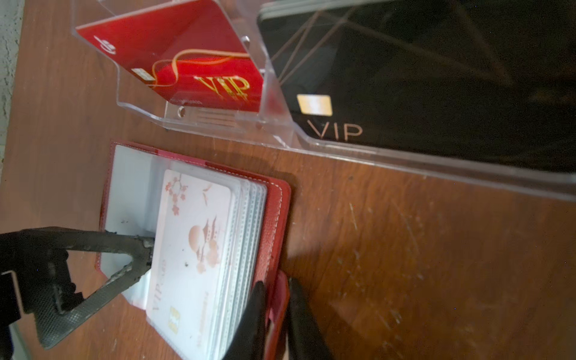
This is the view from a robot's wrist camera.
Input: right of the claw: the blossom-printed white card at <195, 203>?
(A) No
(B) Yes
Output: (A) No
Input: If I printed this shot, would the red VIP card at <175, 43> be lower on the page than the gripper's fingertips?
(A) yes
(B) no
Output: (B) no
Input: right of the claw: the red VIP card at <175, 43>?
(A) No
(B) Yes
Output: (A) No
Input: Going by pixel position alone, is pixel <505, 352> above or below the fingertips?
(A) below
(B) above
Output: (A) below
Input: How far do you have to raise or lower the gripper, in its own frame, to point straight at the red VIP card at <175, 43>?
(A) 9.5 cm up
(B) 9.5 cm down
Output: (A) 9.5 cm up
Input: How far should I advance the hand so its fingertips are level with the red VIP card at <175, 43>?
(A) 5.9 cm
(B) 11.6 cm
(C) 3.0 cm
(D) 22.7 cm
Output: (C) 3.0 cm
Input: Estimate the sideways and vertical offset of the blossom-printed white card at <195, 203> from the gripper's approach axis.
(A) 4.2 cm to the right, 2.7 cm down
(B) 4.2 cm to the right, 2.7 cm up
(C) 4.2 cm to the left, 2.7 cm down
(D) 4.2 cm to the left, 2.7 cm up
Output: (D) 4.2 cm to the left, 2.7 cm up
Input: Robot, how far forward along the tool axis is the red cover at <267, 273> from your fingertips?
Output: 0.6 cm
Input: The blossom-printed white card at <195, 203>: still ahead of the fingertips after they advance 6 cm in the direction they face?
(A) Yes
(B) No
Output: (B) No
